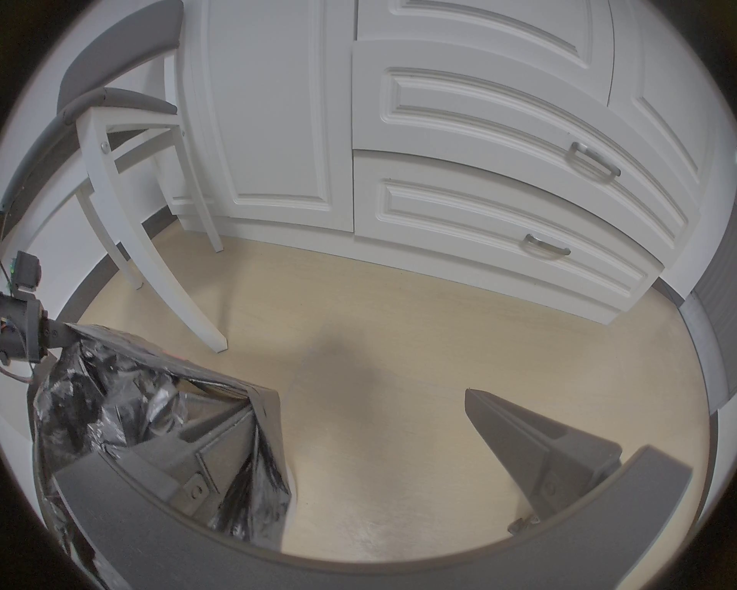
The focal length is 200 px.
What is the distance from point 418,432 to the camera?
254 mm

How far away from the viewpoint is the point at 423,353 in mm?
343

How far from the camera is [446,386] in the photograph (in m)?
0.301

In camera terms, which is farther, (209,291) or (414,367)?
(209,291)

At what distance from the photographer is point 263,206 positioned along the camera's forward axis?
444mm

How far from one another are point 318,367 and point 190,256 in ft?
1.956

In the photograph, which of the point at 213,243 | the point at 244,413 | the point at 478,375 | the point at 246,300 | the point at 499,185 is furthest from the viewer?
the point at 213,243

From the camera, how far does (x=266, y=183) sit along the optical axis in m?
0.394

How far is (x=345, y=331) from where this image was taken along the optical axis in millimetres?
368

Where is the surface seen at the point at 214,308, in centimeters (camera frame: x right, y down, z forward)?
(-35.4, 3.0, 38.8)

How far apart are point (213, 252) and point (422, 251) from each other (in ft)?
2.047

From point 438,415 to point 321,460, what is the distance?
0.611ft

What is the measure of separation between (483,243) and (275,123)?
472 millimetres

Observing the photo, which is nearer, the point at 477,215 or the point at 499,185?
the point at 499,185

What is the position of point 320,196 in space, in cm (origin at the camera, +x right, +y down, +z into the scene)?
(-10.1, -20.9, 39.1)

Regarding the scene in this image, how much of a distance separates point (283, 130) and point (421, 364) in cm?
50.5

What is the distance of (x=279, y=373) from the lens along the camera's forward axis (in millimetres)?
308

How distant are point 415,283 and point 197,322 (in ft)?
1.437

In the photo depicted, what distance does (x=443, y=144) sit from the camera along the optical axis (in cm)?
25.0

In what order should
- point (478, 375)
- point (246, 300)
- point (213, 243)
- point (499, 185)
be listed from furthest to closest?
point (213, 243) → point (246, 300) → point (478, 375) → point (499, 185)

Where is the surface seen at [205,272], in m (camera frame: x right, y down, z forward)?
(-0.461, -0.065, 0.467)

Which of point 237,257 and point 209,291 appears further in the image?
point 237,257

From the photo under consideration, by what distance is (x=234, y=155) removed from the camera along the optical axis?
352 millimetres
